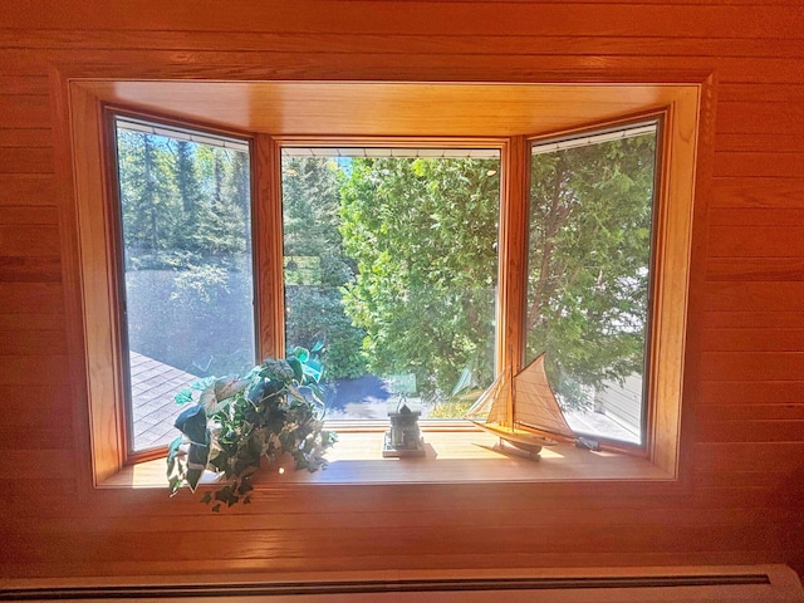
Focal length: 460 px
- the wooden boat hull z-depth: 4.1 feet
- the small decorative ornament observed depth: 4.2 feet
- true distance the glass pane seen at (x=182, y=269) to the wooden boat hull seen at (x=518, y=437): 3.4 feet
